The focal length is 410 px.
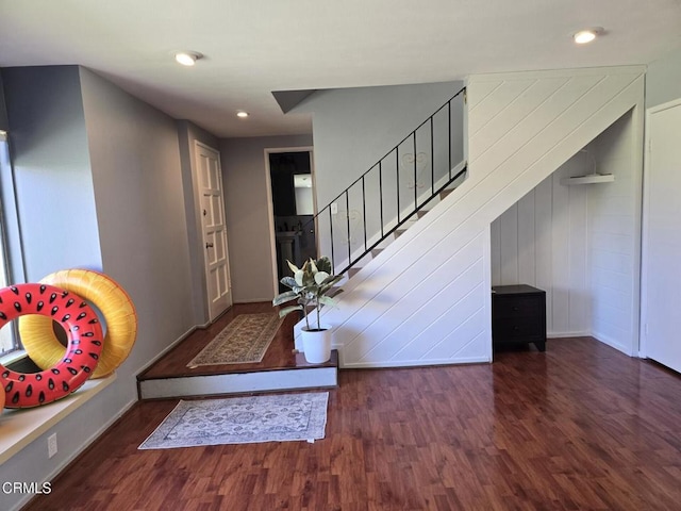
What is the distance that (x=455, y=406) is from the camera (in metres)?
2.96

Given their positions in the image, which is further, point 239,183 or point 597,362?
point 239,183

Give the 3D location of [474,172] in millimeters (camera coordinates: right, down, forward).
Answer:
(1142, -705, 3545)

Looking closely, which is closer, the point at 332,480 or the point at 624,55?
the point at 332,480

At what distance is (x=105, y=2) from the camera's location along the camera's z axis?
2.01m

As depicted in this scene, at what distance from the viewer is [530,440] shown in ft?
8.18

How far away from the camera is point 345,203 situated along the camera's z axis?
4613 millimetres

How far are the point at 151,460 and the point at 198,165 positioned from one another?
131 inches

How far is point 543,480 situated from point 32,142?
147 inches

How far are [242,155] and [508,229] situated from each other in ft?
12.1

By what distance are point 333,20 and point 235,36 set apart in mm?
600

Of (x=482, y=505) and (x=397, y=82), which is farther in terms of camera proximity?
(x=397, y=82)

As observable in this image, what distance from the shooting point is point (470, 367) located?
12.0ft

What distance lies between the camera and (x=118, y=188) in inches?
126

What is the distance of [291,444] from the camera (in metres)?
2.58

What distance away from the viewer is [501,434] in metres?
2.57

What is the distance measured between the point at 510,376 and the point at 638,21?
2.62 meters

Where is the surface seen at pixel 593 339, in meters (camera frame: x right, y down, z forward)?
(2.57, 0.85, 4.22)

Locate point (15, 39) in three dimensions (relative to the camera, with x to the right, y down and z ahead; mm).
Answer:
(-1841, -1220, 2348)

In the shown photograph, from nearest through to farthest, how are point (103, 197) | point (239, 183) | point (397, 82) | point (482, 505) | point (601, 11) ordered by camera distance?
point (482, 505), point (601, 11), point (103, 197), point (397, 82), point (239, 183)

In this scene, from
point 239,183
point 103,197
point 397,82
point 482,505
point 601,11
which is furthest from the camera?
point 239,183

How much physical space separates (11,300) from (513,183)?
363 centimetres

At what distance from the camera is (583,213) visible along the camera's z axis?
4207mm
